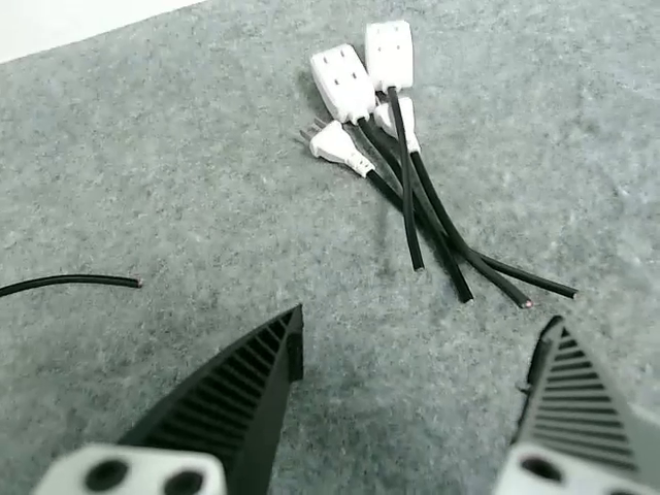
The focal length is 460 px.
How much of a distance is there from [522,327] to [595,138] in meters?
0.113

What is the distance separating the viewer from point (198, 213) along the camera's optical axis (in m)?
0.262

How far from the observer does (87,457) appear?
72 mm

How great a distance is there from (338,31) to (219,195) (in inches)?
5.54

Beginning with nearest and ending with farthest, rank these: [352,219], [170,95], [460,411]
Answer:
[460,411]
[352,219]
[170,95]

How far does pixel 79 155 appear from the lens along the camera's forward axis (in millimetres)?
297

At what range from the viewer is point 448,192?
0.245 meters

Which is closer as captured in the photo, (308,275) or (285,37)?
(308,275)

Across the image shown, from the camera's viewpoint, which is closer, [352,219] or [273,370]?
[273,370]

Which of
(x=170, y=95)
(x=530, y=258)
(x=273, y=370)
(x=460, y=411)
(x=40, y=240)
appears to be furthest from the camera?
(x=170, y=95)

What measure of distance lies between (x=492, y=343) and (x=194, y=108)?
0.226m

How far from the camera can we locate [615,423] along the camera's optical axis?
0.086 meters

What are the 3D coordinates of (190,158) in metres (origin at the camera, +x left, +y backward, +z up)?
(0.084, -0.281, 0.054)

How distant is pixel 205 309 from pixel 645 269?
0.682 feet

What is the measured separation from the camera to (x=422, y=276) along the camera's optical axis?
0.226 m

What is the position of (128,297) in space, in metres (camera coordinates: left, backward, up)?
(0.106, -0.246, -0.026)

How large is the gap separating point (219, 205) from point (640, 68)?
9.80 inches

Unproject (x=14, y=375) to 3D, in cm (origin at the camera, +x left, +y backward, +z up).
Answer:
(16.0, -23.7, -6.5)

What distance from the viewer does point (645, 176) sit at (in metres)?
0.231

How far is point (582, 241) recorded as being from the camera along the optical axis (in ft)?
0.726

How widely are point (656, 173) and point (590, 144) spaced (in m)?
0.034

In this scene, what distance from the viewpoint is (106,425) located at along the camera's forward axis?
0.217 m
